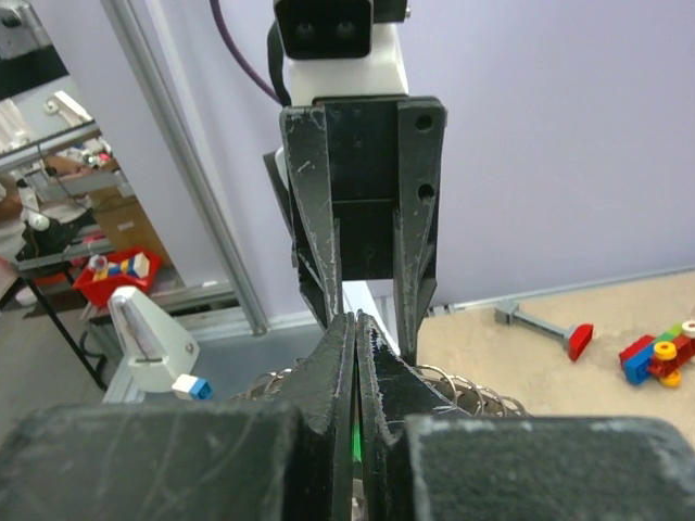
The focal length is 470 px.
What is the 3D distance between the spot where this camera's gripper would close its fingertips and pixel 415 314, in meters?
0.066

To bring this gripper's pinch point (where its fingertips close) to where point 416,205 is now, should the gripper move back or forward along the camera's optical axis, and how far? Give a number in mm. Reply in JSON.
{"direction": "forward", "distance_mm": 73}

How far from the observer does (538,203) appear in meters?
0.830

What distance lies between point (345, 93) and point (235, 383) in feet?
2.370

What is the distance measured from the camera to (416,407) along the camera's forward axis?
77 millimetres

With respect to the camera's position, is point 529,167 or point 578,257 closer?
point 529,167

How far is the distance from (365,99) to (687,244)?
90.6 centimetres

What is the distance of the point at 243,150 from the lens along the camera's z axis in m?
0.803

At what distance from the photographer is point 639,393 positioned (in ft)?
2.216

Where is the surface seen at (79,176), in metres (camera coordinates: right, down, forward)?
(-0.587, -0.184, 1.046)

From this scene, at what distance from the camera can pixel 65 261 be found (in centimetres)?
146.5

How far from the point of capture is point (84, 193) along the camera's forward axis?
1.080 m

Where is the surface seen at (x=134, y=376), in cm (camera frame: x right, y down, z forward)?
(-39.1, 21.2, 86.9)

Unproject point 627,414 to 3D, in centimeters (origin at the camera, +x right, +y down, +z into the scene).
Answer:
(40.0, 22.0, 65.6)

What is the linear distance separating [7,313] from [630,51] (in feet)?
10.745

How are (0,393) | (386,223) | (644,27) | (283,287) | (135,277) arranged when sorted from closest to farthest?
(386,223) → (644,27) → (283,287) → (135,277) → (0,393)

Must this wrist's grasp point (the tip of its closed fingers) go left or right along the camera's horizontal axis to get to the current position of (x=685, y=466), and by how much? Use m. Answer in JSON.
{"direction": "right", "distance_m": 0.021}

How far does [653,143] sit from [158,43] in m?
0.791

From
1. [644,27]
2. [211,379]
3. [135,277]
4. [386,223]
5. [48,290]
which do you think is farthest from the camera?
[48,290]

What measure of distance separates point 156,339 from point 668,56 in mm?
932

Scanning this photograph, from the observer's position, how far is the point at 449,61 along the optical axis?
0.699 m

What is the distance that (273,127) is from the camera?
0.777 m

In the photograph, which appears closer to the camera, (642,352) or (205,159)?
(642,352)

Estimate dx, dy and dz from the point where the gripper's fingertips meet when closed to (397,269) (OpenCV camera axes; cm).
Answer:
(2.2, -2.4, 7.5)

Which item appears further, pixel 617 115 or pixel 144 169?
pixel 144 169

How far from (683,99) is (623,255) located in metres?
0.296

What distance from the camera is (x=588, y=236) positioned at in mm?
865
